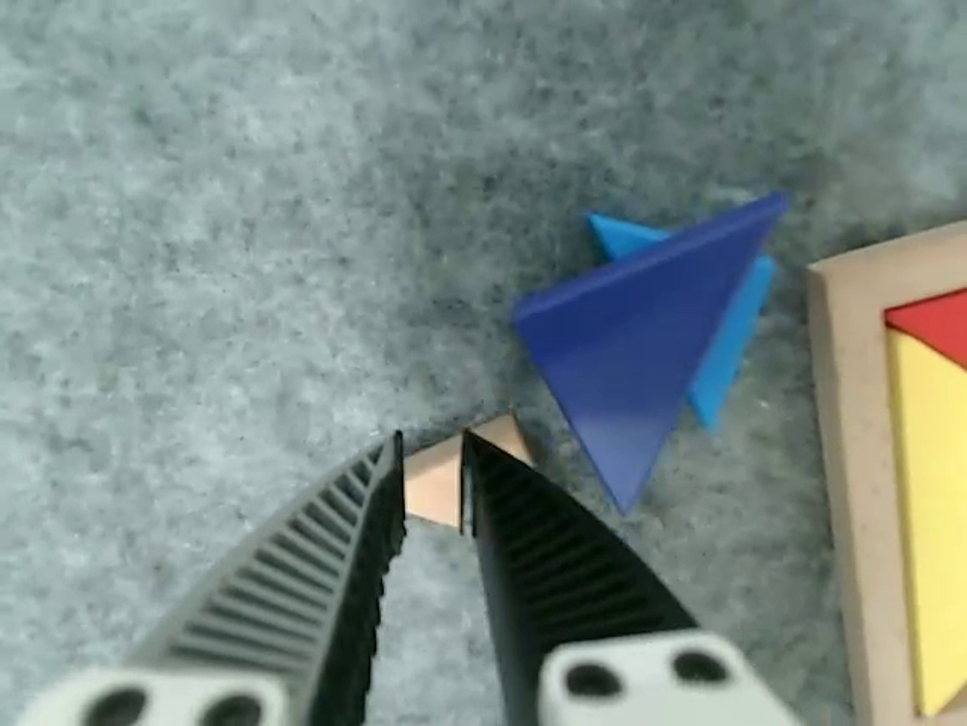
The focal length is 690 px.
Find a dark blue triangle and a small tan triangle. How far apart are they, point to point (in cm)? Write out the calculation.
Dark blue triangle: at (642, 339), depth ≈ 11.5 cm
Small tan triangle: at (435, 486), depth ≈ 13.4 cm
Difference across the image ≈ 4.5 cm
Depth difference = 13.4 − 11.5 = 1.9 cm
Straight-line distance = √(difference across the image² + depth difference²) = √(4.5² + 1.9²) = 4.9 cm
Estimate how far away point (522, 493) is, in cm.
11.0
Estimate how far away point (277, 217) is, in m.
0.125
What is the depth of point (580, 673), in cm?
7.4
